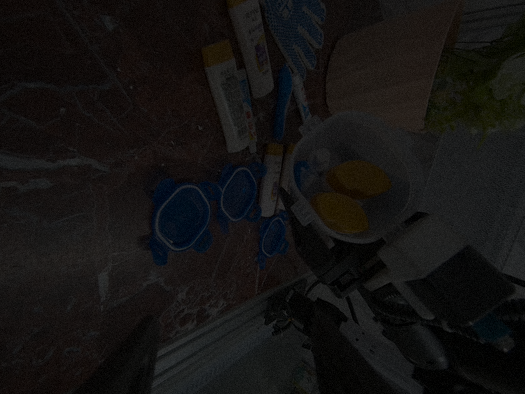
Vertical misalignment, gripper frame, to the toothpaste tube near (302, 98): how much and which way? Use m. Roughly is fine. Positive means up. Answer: 0.06
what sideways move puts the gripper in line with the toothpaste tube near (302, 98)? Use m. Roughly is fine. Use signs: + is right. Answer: 0.12
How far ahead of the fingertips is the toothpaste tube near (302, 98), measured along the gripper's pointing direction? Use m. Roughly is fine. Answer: 0.37
